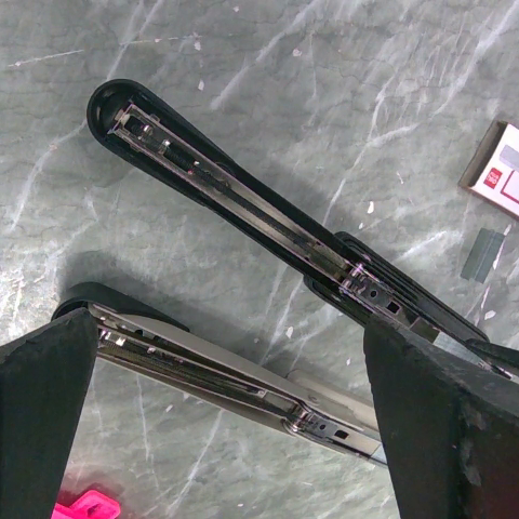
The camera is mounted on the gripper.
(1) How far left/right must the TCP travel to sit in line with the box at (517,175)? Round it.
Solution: 0.16 metres to the right
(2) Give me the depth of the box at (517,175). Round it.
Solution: 0.26 metres
